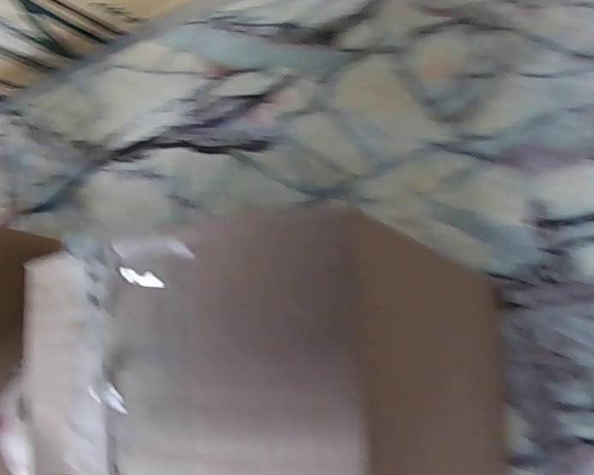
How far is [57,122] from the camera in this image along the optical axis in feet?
1.718

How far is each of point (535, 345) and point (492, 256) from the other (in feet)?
0.164

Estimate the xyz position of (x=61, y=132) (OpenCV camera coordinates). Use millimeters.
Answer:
(-229, -97, 515)

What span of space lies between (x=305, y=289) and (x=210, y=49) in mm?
332

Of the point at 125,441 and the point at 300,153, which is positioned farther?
the point at 300,153

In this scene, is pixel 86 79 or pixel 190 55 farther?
pixel 86 79

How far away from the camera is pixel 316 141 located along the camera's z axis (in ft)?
1.122

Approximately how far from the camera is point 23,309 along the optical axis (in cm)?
41.3

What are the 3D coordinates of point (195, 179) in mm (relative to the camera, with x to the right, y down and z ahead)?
(-70, -40, 394)

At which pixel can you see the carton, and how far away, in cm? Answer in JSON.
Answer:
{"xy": [266, 379], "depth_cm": 12.4}

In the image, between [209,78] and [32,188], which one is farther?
[32,188]

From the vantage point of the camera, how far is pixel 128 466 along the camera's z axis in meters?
0.148

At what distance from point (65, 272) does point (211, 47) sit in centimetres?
28.7

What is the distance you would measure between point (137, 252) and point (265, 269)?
0.042m

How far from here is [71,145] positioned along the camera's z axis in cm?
49.9

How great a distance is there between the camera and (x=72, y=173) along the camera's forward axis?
1.601 ft

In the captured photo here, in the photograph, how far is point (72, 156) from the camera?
1.624ft

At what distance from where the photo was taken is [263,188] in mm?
359
